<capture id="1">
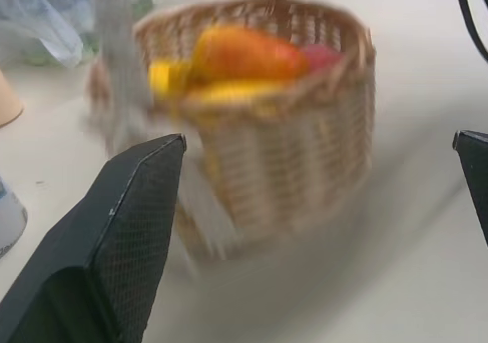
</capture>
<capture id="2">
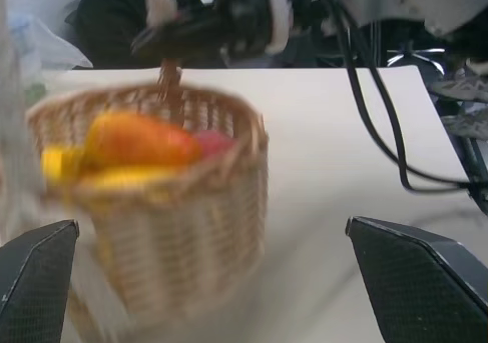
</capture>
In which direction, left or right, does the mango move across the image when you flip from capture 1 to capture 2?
left

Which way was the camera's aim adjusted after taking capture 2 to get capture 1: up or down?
down

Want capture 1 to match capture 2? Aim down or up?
up

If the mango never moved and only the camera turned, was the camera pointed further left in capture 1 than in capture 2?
yes

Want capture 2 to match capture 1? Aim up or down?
down

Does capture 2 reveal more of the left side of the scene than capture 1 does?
no

